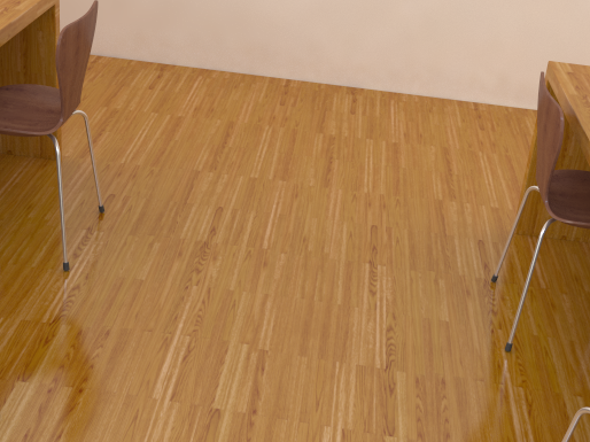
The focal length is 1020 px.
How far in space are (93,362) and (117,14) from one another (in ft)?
8.51

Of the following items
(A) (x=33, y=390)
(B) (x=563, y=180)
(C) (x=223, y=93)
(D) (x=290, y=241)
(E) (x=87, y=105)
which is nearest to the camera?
(A) (x=33, y=390)

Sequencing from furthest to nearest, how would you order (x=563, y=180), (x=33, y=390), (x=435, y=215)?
(x=435, y=215) → (x=563, y=180) → (x=33, y=390)

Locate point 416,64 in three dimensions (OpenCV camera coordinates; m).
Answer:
(0.57, -0.73, 4.76)

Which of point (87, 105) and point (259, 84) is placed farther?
point (259, 84)

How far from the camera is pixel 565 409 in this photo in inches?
100

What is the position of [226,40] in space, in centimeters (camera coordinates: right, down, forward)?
(-31, -83, 479)

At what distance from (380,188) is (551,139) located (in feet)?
3.97

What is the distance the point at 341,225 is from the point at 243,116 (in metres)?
1.06

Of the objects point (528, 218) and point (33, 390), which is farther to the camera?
point (528, 218)

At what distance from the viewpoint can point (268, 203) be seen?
11.6 feet

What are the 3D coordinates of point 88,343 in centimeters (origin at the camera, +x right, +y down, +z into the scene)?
(-53, 32, 263)

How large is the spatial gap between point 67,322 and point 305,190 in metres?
1.20

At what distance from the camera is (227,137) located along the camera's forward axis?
4.07 meters

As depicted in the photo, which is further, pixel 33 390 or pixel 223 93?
pixel 223 93

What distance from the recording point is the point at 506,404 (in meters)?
2.54

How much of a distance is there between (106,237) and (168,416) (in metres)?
0.94

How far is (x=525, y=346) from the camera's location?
2811 mm

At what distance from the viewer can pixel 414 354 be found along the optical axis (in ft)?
8.93

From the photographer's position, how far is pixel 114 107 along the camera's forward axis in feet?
13.9

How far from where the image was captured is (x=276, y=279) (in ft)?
9.96

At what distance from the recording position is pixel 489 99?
480 cm

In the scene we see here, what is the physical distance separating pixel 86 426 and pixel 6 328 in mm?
473
